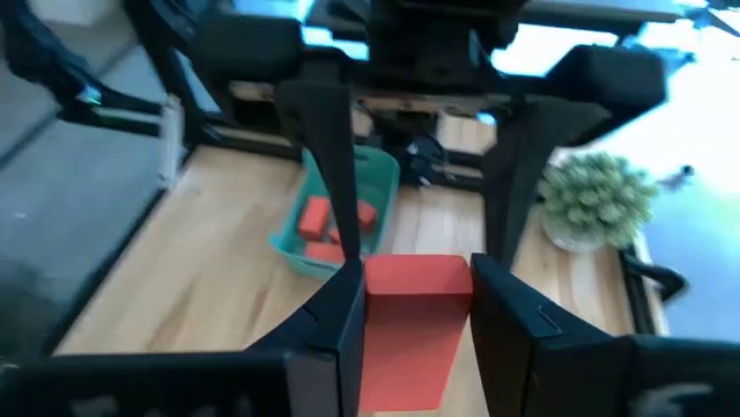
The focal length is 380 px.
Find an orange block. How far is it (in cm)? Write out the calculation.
Location: (315, 219)
Endpoints: (306, 239), (322, 197)
Size in pixels = √((322 - 306)² + (239 - 197)²) = 45 px
Actual size ≈ 7.0 cm
Depth = focal length · actual size / size in pixels = 380 · 7.0 / 45 = 59.1 cm
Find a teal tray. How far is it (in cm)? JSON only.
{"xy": [376, 166], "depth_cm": 59.4}
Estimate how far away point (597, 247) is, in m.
0.540
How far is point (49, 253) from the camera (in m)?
1.413
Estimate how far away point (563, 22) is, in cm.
79.2
